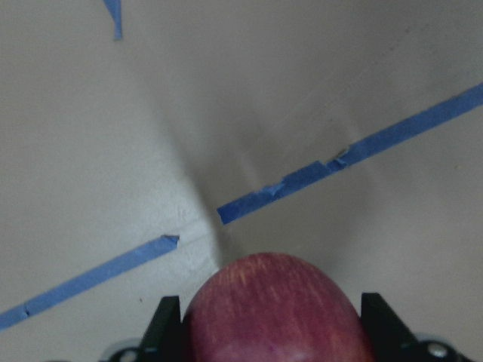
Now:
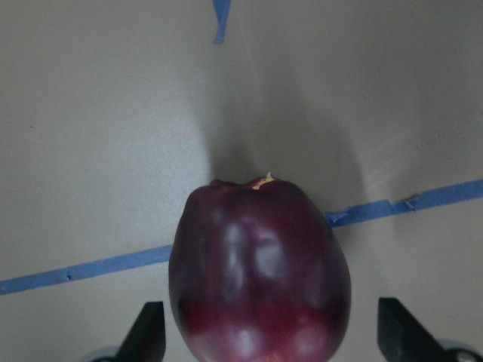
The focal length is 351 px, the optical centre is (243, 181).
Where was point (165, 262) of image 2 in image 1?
[119, 276]
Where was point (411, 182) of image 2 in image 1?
[336, 137]
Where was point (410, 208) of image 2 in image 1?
[342, 164]
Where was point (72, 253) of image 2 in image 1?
[24, 286]
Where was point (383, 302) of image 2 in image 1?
on the gripper
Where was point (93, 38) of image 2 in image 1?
[2, 62]
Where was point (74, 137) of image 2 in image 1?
[3, 163]
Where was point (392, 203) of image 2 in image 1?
[323, 163]
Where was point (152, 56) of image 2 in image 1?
[59, 68]
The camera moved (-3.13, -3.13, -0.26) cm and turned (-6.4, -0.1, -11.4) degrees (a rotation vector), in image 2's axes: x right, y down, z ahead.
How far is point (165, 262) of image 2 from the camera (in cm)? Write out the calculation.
Same point in image 1: (119, 276)
Lens distortion: small
Corrected for the turn = (119, 276) rotated by (6.4, 0.1, 11.4) degrees = (110, 210)
Parallax in x = 110 - 165 = -55 px
Pixels from centre = 110 - 243 = -133 px
Depth = (focal length × move right - pixels from centre × move ahead) / parallax = (351 × (-3.13) - (-133) × (-0.26)) / (-55) = (-1098.63 - 34.58) / (-55) = -1133.21 / (-55) = 20.6 cm
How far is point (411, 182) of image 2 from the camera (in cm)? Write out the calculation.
Same point in image 1: (336, 137)
Lens distortion: small
Corrected for the turn = (336, 137) rotated by (6.4, 0.1, 11.4) degrees = (349, 117)
Parallax in y = 117 - 182 = -65 px
Pixels from centre = 117 - 181 = -64 px
Depth = (focal length × move down - pixels from centre × move ahead) / parallax = (351 × (-3.13) - (-64) × (-0.26)) / (-65) = (-1098.63 - 16.64) / (-65) = -1115.27 / (-65) = 17.2 cm
